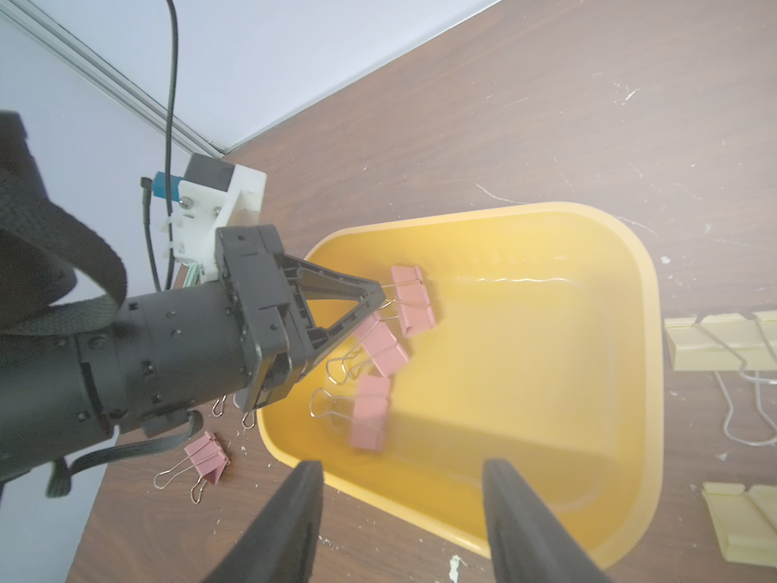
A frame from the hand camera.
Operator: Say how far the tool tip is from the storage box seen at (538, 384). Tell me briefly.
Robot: Around 15.4 cm, I'd say.
